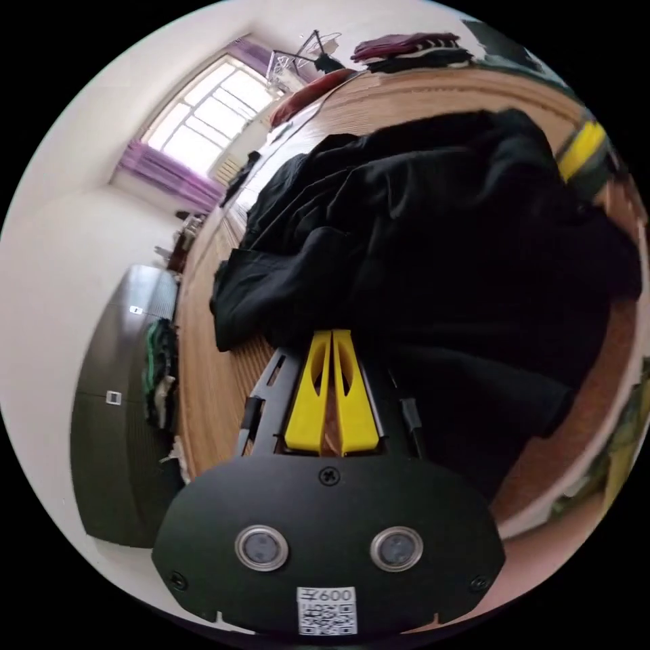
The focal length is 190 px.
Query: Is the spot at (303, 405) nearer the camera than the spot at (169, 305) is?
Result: Yes.
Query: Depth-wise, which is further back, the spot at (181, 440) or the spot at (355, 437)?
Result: The spot at (181, 440).
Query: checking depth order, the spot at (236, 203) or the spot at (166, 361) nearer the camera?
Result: The spot at (166, 361).
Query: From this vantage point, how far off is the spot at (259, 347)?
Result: 28.0 cm.
